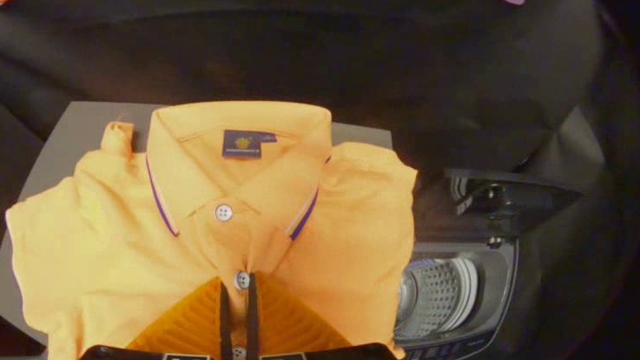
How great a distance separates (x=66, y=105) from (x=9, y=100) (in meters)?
0.215

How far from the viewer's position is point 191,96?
2.124 feet

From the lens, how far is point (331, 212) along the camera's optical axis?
169mm

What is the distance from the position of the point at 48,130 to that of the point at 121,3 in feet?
2.129

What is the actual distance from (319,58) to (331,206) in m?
0.499

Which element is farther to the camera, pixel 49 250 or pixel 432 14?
pixel 432 14

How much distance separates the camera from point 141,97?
0.624m

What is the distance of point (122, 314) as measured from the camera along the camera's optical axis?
104mm

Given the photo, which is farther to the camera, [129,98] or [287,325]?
[129,98]

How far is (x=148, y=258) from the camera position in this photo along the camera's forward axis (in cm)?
12.5

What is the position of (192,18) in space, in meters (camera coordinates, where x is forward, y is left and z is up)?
(0.400, 0.215, 0.350)

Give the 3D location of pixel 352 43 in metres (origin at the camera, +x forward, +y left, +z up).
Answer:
(0.517, -0.086, 0.319)

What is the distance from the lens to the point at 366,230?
6.46 inches

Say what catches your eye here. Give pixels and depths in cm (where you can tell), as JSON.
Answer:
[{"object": "grey table", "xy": [87, 121], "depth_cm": 19.8}, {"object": "orange polo shirt", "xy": [200, 233]}, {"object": "washing machine", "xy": [460, 338]}]

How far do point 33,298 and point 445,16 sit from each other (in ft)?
2.433

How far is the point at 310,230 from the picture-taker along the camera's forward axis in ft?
0.527

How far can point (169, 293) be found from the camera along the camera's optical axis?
119 mm

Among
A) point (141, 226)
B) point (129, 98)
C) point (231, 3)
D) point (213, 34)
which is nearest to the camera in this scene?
point (141, 226)
